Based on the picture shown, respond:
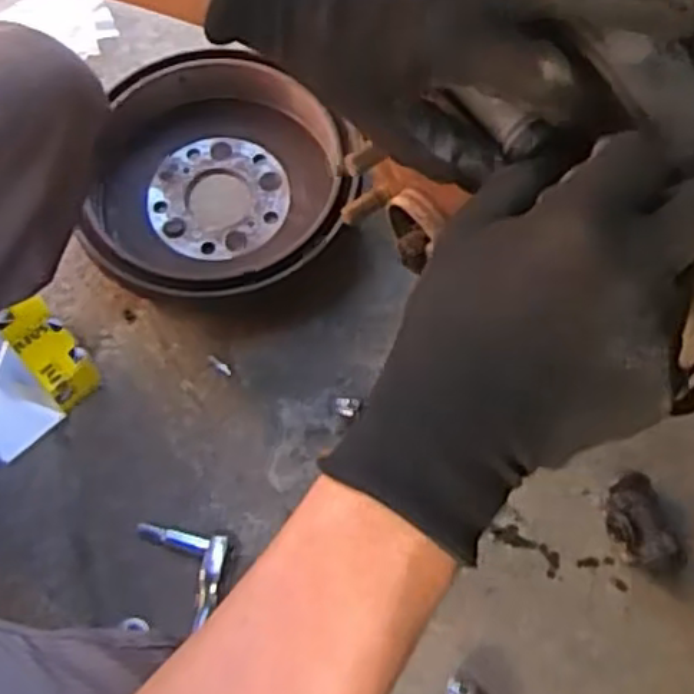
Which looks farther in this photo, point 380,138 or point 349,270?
point 349,270

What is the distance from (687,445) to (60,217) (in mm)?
547

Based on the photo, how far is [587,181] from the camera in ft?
1.026

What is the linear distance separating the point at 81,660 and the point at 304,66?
30.3cm

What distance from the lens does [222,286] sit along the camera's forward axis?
772 mm

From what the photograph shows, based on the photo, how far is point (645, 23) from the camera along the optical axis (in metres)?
0.332

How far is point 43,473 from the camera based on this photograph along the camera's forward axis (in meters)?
0.779

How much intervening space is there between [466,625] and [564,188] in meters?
0.491

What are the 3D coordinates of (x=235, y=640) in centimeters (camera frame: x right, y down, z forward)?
(-4.0, 10.4, 32.7)

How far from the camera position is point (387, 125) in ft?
1.237

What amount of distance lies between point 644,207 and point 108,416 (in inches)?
23.29

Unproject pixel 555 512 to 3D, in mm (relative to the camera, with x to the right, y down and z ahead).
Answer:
(171, 135, 773)

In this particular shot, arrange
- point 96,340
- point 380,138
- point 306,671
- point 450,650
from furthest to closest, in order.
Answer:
point 96,340 > point 450,650 > point 380,138 > point 306,671

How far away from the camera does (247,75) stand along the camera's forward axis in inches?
34.65

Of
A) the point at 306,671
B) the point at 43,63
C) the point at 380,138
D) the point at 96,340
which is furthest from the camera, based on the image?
the point at 96,340

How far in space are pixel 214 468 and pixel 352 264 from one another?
22.3cm

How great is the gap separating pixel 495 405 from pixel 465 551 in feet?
0.168

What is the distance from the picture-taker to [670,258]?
0.308 metres

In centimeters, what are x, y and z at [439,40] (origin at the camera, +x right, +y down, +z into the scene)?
(3.5, -11.7, 34.2)

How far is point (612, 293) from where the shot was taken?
0.302m

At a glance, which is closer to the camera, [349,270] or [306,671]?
[306,671]

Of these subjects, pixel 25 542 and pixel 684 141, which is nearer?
pixel 684 141

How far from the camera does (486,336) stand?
0.316m
